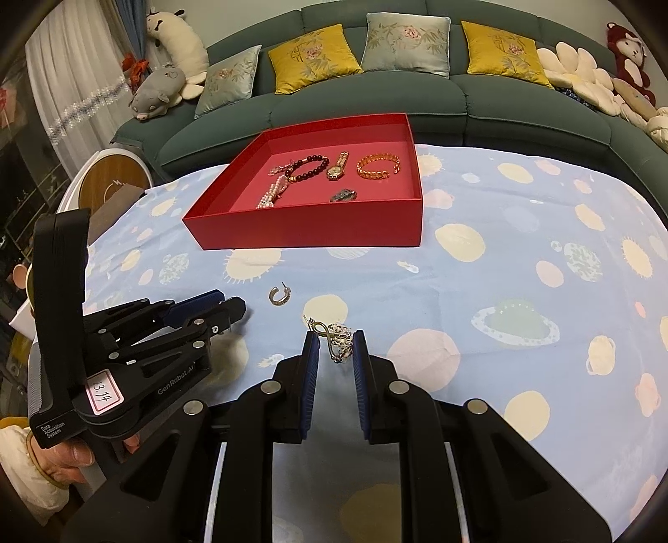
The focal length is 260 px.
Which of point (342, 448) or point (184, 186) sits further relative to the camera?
point (184, 186)

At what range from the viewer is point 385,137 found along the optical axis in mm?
355

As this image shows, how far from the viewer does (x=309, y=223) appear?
213 millimetres

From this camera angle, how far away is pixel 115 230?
16.19 inches

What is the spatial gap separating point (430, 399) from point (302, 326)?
13.0 cm

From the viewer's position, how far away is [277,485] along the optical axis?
0.11 m

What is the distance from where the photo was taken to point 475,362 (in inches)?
5.51

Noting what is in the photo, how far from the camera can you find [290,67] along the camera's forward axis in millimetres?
927

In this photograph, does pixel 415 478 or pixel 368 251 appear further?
pixel 368 251

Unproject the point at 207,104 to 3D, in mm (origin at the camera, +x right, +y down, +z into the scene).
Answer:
(-712, -931, 1089)

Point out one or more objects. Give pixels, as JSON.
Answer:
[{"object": "hoop", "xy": [279, 294]}]

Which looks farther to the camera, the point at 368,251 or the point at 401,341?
the point at 368,251

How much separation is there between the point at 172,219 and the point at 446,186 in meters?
0.41

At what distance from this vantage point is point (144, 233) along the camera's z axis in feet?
1.17

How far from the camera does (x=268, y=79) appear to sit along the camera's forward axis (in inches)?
42.06

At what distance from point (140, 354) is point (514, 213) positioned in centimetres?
32.9

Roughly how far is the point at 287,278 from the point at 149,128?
1.41m

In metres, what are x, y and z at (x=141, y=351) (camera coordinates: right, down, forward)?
(-0.104, 0.043, 0.105)
